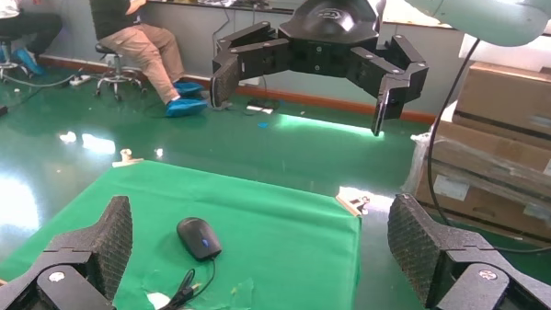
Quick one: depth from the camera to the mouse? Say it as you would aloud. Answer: Twenty-eight inches
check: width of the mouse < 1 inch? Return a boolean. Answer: False
